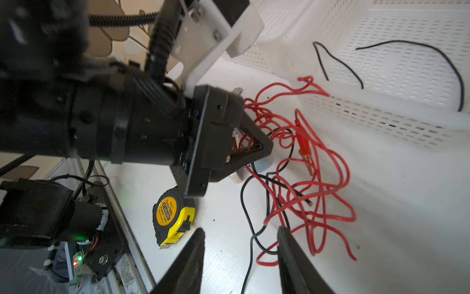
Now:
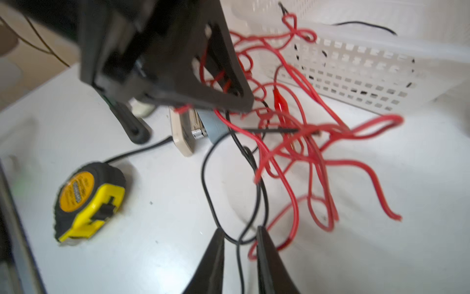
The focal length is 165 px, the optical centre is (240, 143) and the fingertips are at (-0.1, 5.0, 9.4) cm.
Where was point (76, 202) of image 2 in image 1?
[166, 219]
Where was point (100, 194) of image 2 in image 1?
[182, 215]
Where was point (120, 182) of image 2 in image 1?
[192, 204]
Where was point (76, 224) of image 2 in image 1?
[169, 235]
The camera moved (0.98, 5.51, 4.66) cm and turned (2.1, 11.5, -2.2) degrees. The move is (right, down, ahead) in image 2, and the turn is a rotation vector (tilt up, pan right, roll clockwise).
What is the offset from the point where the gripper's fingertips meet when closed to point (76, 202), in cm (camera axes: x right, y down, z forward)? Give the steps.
Same point in image 1: (166, 219)
Lens distortion: small
Corrected for the turn = (166, 219) rotated by (-2.1, -11.5, 2.2) degrees = (116, 233)
Disparity in x = 116 − 76 = 40 px
Pixels from centre = 116 − 240 = -124 px
Depth = (focal length × move right − pixels from centre × move ahead) ÷ disparity = (165 × 0.98 − (-124) × 4.66) ÷ 40 = (161.7 − (-577.84)) ÷ 40 = 739.54 ÷ 40 = 18.5 cm
Right of the camera ≈ -18.6 cm
Down from the camera ≈ 6.3 cm
From the fingertips = (right, down, depth) − fingertips = (-18.6, 6.3, 18.5) − (-0.1, 5.0, 9.4) = (-18.5, 1.3, 9.1) cm
Would closing now pinch that exact spot? no
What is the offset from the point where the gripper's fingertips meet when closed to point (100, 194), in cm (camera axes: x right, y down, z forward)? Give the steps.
Same point in image 1: (182, 215)
Lens distortion: small
Corrected for the turn = (182, 215) rotated by (-2.1, -11.5, 2.2) degrees = (137, 227)
Disparity in x = 137 − 100 = 37 px
Pixels from centre = 137 − 240 = -103 px
Depth = (focal length × move right − pixels from centre × move ahead) ÷ disparity = (165 × 0.98 − (-103) × 4.66) ÷ 37 = (161.7 − (-479.98)) ÷ 37 = 641.68 ÷ 37 = 17.3 cm
Right of the camera ≈ -14.8 cm
Down from the camera ≈ 5.1 cm
From the fingertips = (right, down, depth) − fingertips = (-14.8, 5.1, 17.3) − (-0.1, 5.0, 9.4) = (-14.7, 0.1, 7.9) cm
Would closing now pinch that exact spot? no
